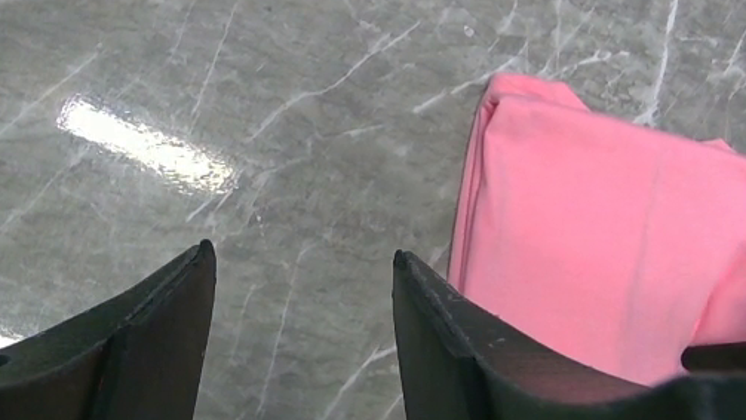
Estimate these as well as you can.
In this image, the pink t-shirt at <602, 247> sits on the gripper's right.
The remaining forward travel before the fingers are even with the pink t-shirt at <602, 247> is 13 cm.
